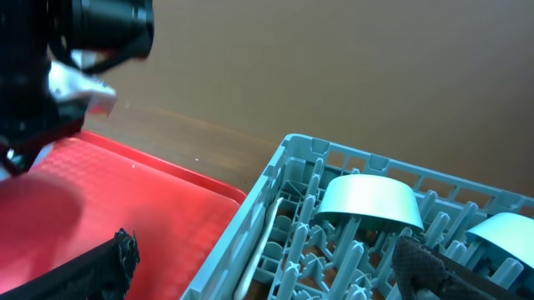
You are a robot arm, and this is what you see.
how far ahead of the gripper tips is the white spoon at [263, 242] along its axis
Measure in millimeters.
Answer:
155 millimeters forward.
